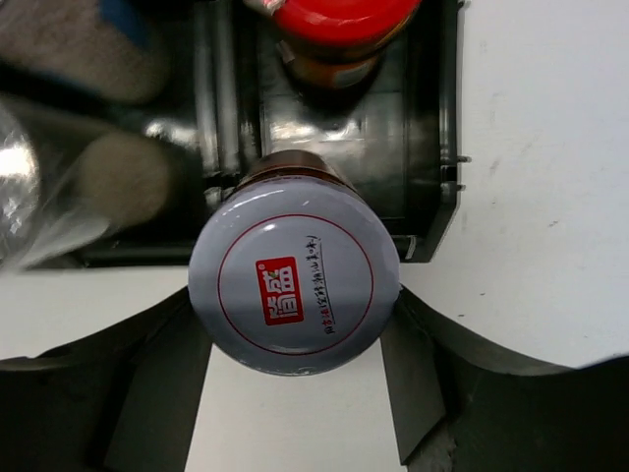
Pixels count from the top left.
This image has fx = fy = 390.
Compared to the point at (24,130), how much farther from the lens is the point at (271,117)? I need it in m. Approximately 0.14 meters.
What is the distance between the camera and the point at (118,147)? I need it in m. Approximately 0.21 meters.
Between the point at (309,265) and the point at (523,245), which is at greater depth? The point at (523,245).
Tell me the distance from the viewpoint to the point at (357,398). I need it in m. Approximately 0.30 meters.
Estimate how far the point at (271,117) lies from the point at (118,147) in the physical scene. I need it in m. Approximately 0.10 meters.
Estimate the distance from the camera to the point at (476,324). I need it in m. Approximately 0.28 meters.
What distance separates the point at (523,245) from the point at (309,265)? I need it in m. Approximately 0.23 meters.
